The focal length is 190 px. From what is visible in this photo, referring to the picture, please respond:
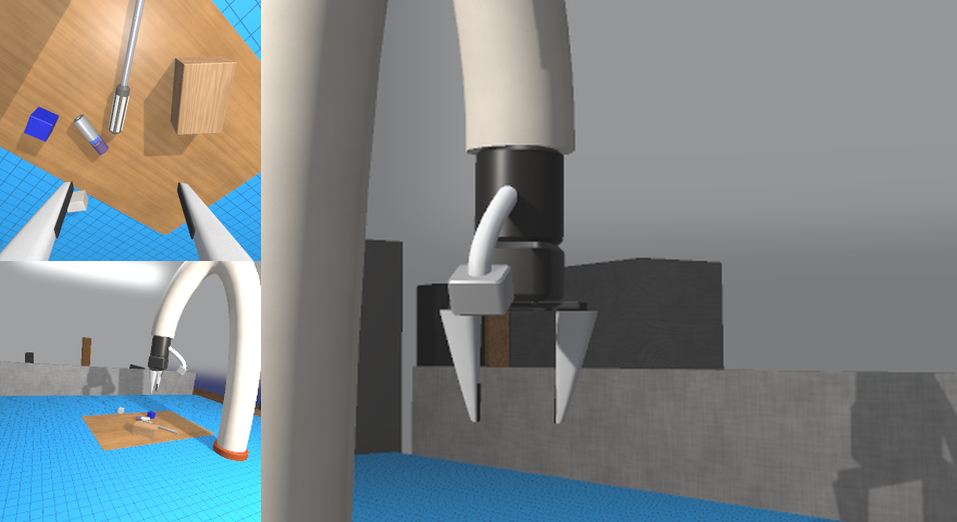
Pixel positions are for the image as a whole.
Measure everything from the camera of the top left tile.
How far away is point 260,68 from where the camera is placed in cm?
19.4

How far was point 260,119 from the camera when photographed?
22.4cm

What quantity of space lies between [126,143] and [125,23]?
129 millimetres

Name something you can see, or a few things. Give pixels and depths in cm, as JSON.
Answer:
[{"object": "battery", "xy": [91, 134], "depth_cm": 21.1}, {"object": "cube", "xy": [41, 123], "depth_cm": 19.2}, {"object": "screwdriver", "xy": [123, 88], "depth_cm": 18.6}, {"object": "block", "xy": [201, 94], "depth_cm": 17.3}]

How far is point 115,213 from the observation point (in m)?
0.30

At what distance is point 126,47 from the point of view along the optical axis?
17.9cm

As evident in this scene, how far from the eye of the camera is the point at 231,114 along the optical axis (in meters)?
0.22

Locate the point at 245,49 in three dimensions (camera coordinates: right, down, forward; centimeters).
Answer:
(11.0, -7.9, 18.4)

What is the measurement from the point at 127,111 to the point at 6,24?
13.8cm

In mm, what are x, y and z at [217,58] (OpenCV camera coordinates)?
(80, -67, 176)

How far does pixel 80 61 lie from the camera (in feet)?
0.60

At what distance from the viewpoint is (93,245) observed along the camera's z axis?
0.34 meters

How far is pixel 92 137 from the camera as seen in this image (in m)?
0.21
